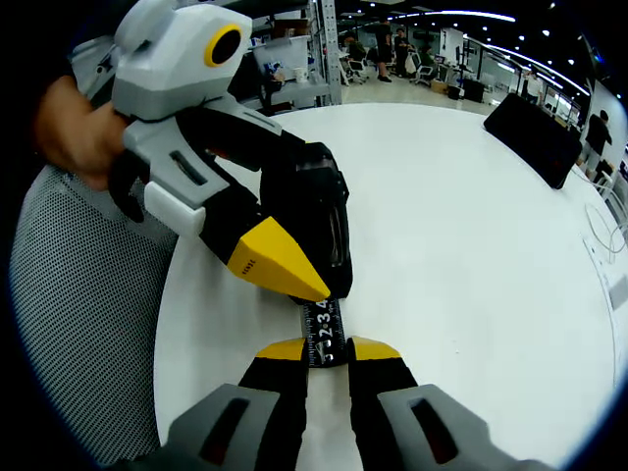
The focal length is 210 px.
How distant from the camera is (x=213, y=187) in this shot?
0.083 m

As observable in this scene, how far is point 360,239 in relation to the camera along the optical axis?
170mm

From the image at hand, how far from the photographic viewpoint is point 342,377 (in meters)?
0.109

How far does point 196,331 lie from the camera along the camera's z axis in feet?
0.435

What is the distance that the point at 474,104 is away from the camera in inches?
105.82

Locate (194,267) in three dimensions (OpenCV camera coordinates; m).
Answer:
(-0.120, 0.025, 0.170)

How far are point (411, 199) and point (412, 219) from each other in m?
0.027

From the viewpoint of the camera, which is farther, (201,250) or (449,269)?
(201,250)

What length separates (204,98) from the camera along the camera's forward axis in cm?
10.1

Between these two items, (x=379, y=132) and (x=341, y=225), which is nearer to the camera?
(x=341, y=225)

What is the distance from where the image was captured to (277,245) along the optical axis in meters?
0.088

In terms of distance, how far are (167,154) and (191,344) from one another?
5.38 inches

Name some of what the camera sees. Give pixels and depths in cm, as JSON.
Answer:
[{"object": "case", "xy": [315, 216], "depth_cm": 9.7}]

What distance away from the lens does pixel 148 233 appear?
7.09 inches

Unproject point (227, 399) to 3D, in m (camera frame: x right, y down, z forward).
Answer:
(-0.031, 0.051, 0.047)

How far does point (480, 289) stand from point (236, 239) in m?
0.174

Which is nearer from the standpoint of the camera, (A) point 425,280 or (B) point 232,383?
(B) point 232,383

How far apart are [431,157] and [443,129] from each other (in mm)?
135
